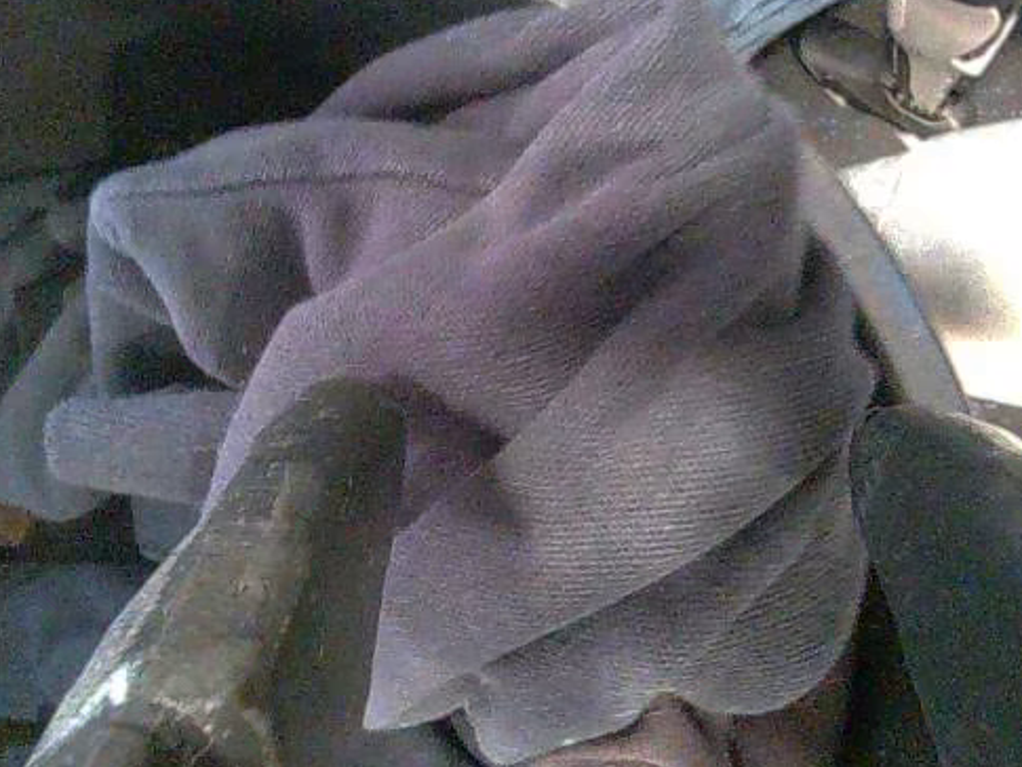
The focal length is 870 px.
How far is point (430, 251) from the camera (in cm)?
11.3
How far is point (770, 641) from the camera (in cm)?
11.5
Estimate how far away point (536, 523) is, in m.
0.107
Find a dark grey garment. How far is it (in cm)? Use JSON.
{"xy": [532, 226], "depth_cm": 10.6}
